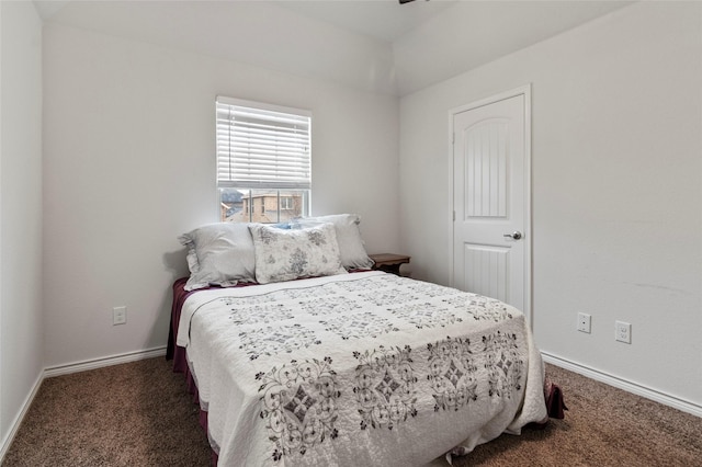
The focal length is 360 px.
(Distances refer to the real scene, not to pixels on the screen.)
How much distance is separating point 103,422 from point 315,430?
1.43m

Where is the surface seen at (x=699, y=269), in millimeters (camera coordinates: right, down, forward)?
(1890, 193, 1938)

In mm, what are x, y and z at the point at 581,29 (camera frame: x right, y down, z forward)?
(1538, -1362, 2379)

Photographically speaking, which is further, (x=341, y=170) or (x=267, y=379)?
(x=341, y=170)

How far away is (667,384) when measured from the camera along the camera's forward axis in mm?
2051

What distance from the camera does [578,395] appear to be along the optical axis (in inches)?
84.3

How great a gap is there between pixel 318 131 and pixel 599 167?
229 centimetres

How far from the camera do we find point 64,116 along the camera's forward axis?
7.82 feet

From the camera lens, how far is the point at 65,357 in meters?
2.43

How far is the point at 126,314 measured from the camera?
2.62 m

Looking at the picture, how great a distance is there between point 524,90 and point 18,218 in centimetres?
332

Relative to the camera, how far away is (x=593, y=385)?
228 centimetres

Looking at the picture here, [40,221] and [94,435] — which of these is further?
[40,221]

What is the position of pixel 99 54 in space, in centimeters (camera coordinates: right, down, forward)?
(-175, -124, 248)

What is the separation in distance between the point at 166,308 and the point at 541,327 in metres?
2.87

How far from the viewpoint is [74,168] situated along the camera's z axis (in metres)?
2.42

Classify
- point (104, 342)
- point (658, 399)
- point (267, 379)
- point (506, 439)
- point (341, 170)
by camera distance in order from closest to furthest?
point (267, 379) < point (506, 439) < point (658, 399) < point (104, 342) < point (341, 170)

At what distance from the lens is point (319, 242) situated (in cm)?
272

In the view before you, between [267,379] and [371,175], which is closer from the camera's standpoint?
[267,379]

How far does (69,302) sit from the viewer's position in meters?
2.44

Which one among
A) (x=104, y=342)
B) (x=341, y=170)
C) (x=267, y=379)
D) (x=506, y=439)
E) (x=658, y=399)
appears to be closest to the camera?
(x=267, y=379)

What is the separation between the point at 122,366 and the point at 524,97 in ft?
11.7

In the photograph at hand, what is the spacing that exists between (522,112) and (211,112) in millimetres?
2458
